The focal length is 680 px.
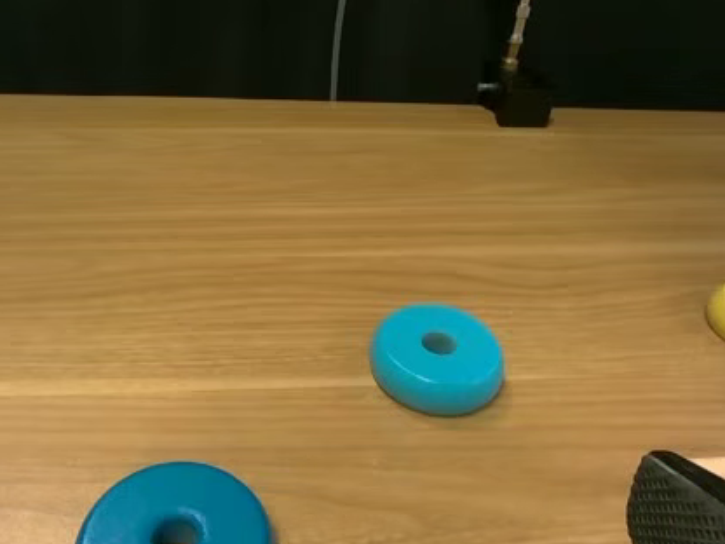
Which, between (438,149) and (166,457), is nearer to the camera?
(166,457)

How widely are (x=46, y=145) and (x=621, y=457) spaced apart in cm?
42.3

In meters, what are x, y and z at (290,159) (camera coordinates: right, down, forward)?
(-0.054, -0.084, 0.506)

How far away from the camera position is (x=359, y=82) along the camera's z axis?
691mm

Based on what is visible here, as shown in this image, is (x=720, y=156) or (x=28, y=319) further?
(x=720, y=156)

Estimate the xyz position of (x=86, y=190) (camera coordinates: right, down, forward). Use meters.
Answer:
(-0.182, -0.054, 0.434)

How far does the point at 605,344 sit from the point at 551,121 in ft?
1.02

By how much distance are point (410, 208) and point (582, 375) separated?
0.554 feet

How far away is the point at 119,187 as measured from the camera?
1.454 ft

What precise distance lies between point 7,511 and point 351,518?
12.8 centimetres

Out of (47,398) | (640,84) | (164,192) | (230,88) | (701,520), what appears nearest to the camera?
(701,520)

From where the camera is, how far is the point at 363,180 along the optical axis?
1.603ft

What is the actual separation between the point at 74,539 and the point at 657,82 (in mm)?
736

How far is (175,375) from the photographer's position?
1.019 ft

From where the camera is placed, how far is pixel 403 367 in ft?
1.01

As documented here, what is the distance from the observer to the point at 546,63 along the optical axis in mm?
736

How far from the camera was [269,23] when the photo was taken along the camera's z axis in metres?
0.65

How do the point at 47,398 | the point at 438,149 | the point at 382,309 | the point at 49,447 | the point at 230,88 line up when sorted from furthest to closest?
the point at 230,88, the point at 438,149, the point at 382,309, the point at 47,398, the point at 49,447

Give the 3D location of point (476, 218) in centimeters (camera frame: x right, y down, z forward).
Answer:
(7.5, -3.6, 46.3)

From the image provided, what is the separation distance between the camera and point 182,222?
0.42 metres

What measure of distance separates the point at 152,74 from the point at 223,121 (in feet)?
0.51

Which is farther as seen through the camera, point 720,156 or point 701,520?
point 720,156

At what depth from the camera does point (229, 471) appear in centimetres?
27.1
